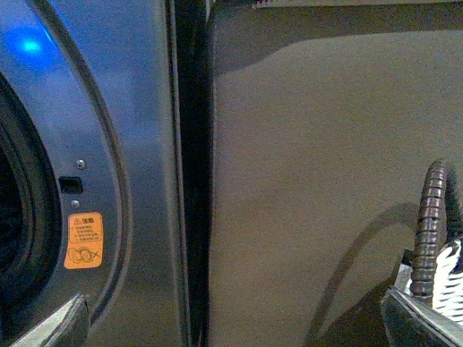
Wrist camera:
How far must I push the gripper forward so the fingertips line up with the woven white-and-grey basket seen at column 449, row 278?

15.3 centimetres

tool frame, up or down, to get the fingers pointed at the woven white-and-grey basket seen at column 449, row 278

down

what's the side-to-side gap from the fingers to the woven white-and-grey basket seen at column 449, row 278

19.9 centimetres to the right

